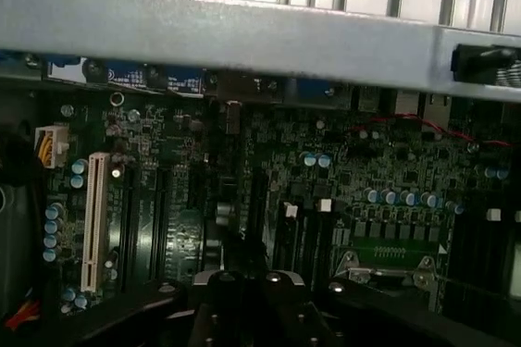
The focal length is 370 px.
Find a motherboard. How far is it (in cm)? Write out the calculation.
Position in the image: (347, 191)
Edge pixels: (47, 202), (467, 199)
Span in pixels = √((467 - 47)² + (202 - 199)²) = 420 px
Real span ≈ 27.9 cm
Distance = focal length · real span / span in pixels = 370 · 27.9 / 420 = 24.6 cm
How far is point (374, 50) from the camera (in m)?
0.085
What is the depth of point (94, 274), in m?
0.223
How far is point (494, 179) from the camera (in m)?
0.247
